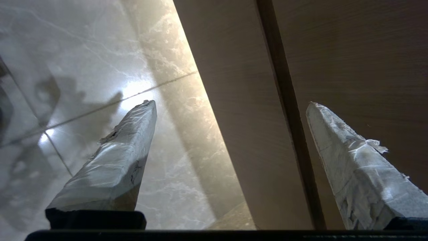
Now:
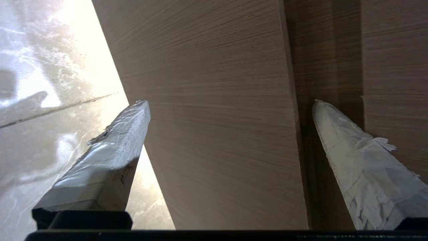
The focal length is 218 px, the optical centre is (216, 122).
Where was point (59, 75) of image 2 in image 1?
[155, 65]
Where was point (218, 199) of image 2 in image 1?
[249, 118]
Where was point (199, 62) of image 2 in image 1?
[236, 50]
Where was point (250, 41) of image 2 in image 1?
[252, 41]
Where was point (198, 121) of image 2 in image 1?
[237, 78]
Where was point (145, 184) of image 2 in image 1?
[208, 138]
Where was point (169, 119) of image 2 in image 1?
[224, 80]
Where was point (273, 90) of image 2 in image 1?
[261, 58]
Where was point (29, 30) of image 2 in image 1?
[140, 39]
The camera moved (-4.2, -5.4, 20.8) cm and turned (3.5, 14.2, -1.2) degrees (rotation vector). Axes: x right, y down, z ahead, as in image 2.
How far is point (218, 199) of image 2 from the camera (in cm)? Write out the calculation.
Same point in image 1: (249, 118)
Lens distortion: small
Corrected for the turn = (249, 118) rotated by (-3.5, -14.2, 1.2) degrees = (195, 131)
Shift in y = 131 - 199 = -68 px
Pixels from centre = 131 - 122 = 9 px
Depth = (focal length * move down - pixels from centre * move ahead) / shift = (218 * (-5.4) - 9 * 20.8) / (-68) = (-1177.2 - 187.2) / (-68) = -1364.4 / (-68) = 20.1 cm
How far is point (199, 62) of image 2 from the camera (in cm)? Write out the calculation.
Same point in image 1: (236, 50)
Lens distortion: small
Corrected for the turn = (236, 50) rotated by (-3.5, -14.2, 1.2) degrees = (183, 64)
Shift in x = 183 - 199 = -16 px
Pixels from centre = 183 - 216 = -33 px
Depth = (focal length * move right - pixels from centre * move ahead) / shift = (218 * (-4.2) - (-33) * 20.8) / (-16) = (-915.6 - (-686.4)) / (-16) = -229.2 / (-16) = 14.3 cm
